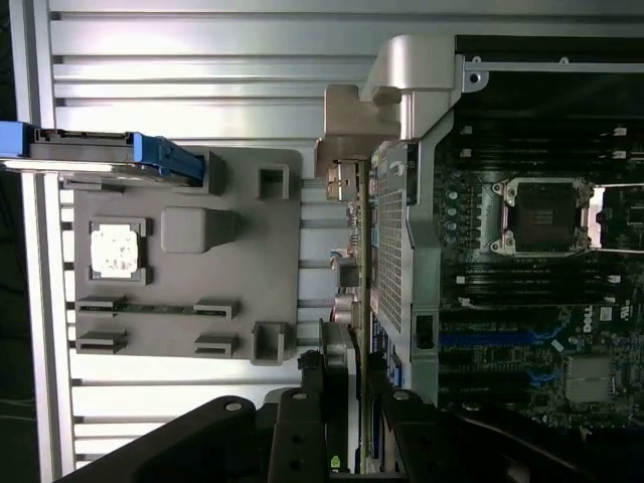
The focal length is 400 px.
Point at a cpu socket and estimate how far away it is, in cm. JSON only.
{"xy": [544, 211], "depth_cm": 37.5}
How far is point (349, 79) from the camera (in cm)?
38.2
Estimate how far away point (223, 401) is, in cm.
10.1
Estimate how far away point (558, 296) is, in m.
0.382
